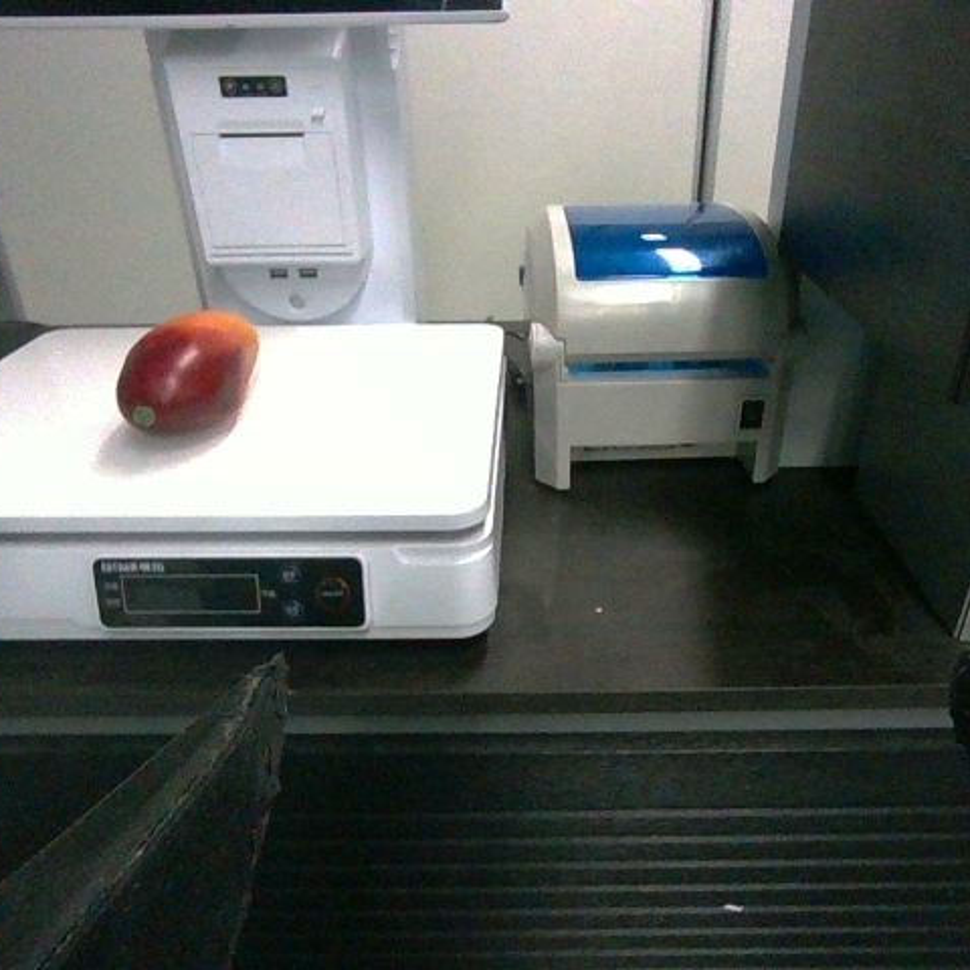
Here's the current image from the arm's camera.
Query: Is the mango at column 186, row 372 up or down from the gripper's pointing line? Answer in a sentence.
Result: For pointing at the mango at column 186, row 372, the required vertical shift in the end effector's frame is down.
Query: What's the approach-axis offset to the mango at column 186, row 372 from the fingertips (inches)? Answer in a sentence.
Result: The fingertips would draw level with the mango at column 186, row 372 after a forward move of 12.5 inches.
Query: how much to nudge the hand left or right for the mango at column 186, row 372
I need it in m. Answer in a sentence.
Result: In the left-right direction, the mango at column 186, row 372 is displaced from the claw by 0.192 meters to the left.
